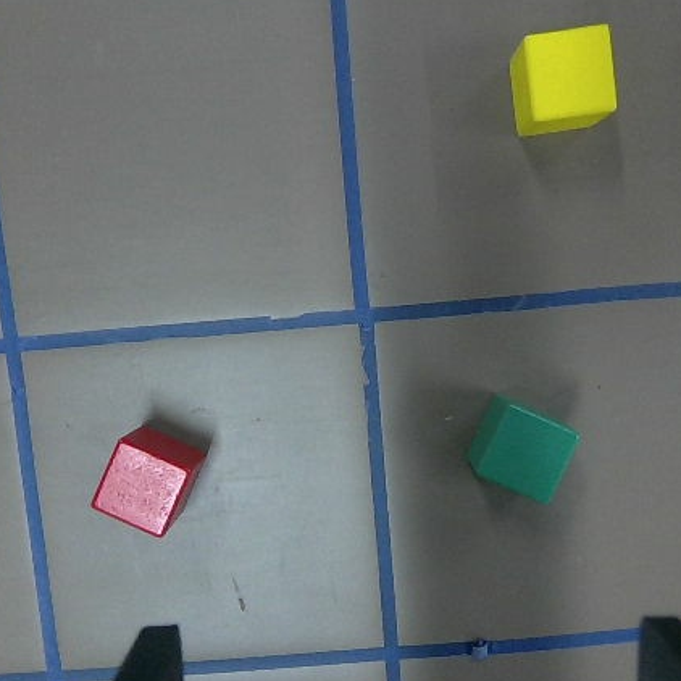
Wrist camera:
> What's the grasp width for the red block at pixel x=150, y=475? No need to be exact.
5cm
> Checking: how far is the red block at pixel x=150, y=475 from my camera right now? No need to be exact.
46cm
